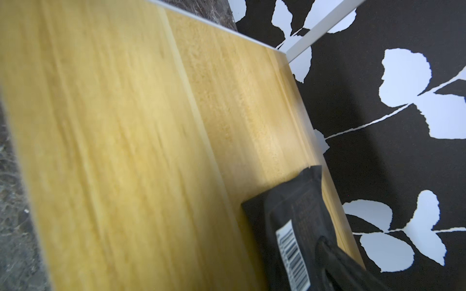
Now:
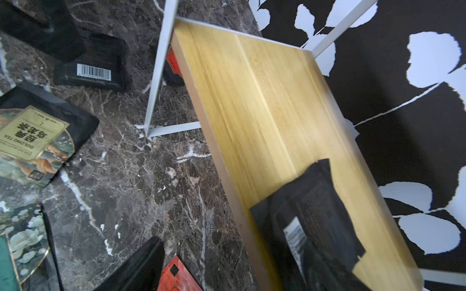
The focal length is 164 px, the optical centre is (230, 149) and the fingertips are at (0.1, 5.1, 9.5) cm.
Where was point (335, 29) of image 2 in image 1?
[311, 32]
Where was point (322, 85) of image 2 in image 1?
[295, 98]
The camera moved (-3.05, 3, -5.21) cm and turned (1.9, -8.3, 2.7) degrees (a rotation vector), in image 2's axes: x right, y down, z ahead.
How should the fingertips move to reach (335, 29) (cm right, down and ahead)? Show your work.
Same point in image 1: (311, 32)
Lens distortion: small
Without the rotation = (311, 32) rotated by (-1.9, 8.3, -2.7) degrees = (334, 26)
Parallax in y = 26 - 29 = -3 px, too small to triangulate
Depth by eye ≈ 19.9 cm
Right of the camera ≈ 12.8 cm
Down from the camera ≈ -13.7 cm
Offset = (right, down, depth) - fingertips = (12.8, -13.7, 19.9) - (0.1, 5.1, 9.5) = (12.7, -18.8, 10.4) cm
Between the fingers? no
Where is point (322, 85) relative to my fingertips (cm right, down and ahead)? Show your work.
Same point in image 1: (295, 98)
Lens distortion: small, but non-square pixels can throw off triangulation
Depth by eye ≈ 20.8 cm
Right of the camera ≈ 11.7 cm
Down from the camera ≈ -7.6 cm
Offset = (right, down, depth) - fingertips = (11.7, -7.6, 20.8) - (0.1, 5.1, 9.5) = (11.6, -12.7, 11.3) cm
Between the fingers? no
